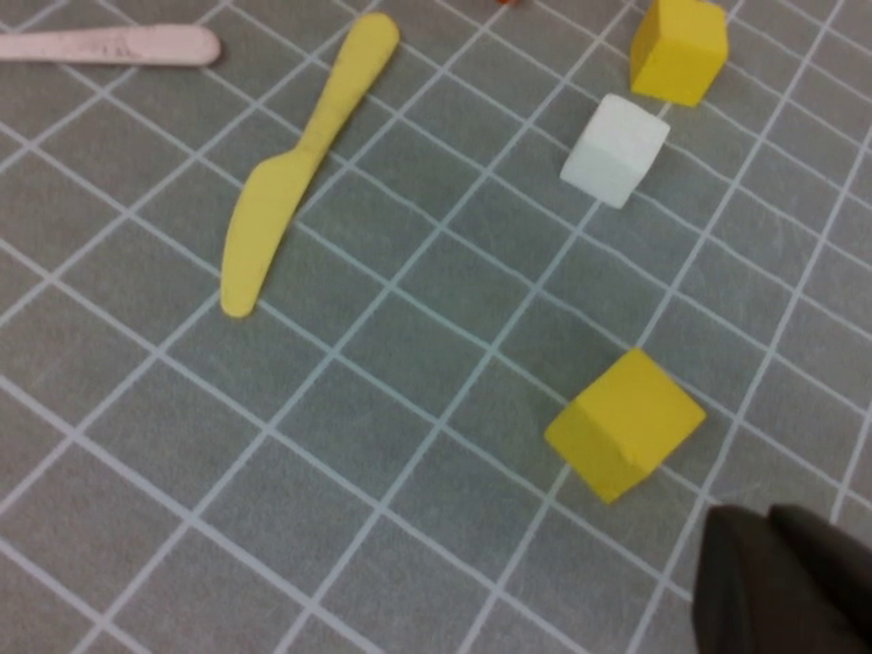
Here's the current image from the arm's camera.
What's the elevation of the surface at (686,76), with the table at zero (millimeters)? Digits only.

17

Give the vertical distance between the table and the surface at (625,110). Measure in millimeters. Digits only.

28

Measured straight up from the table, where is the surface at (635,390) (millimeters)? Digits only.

36

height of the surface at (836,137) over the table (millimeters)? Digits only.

0

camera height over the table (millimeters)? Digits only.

272

